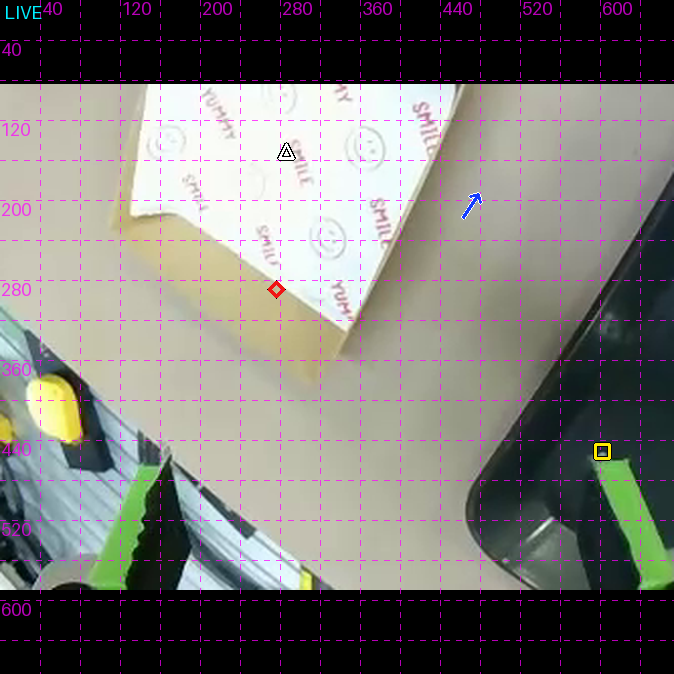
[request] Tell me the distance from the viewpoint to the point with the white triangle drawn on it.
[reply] 30.8 cm
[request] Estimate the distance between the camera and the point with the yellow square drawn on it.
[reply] 27.5 cm
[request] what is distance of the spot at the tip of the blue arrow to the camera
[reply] 27.2 cm
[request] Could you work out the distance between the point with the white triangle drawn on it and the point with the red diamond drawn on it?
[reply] 6.4 cm
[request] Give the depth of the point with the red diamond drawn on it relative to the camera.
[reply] 33.4 cm
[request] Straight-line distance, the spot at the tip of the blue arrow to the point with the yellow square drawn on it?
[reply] 11.2 cm
